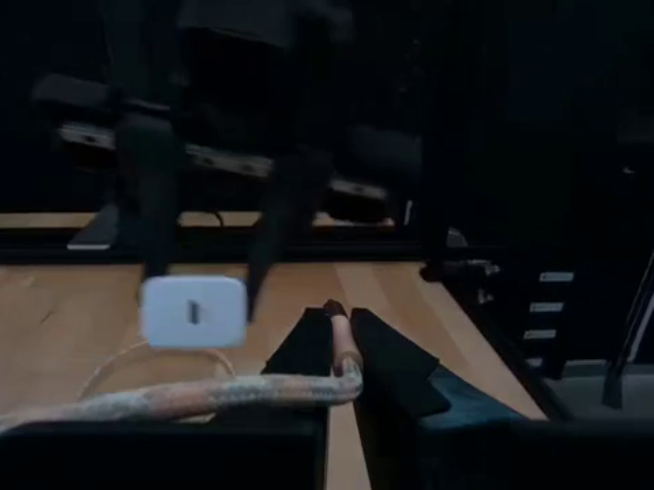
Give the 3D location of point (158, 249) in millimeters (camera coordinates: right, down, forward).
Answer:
(-77, 2, 197)

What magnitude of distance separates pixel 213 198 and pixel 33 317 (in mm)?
307

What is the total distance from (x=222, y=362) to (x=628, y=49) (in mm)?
566

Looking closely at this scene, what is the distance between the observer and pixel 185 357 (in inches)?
14.77

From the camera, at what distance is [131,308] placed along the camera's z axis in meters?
0.438

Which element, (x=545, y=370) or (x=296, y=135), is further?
(x=545, y=370)

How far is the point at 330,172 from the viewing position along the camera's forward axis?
0.719 feet

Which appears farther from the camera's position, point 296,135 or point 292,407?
point 296,135

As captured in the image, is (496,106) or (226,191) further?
(496,106)

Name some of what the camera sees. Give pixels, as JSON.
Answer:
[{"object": "cable", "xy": [169, 403]}]

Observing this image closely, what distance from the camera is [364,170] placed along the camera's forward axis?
221mm

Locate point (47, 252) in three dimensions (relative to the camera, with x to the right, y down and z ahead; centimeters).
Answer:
(-34.0, 0.9, 50.8)

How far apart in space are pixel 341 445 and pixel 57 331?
283 millimetres

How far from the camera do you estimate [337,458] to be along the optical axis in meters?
0.297

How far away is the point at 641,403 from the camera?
1558mm

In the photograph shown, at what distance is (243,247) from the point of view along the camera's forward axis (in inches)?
21.71

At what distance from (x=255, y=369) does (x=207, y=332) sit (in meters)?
0.205

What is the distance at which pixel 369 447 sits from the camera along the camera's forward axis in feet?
0.263
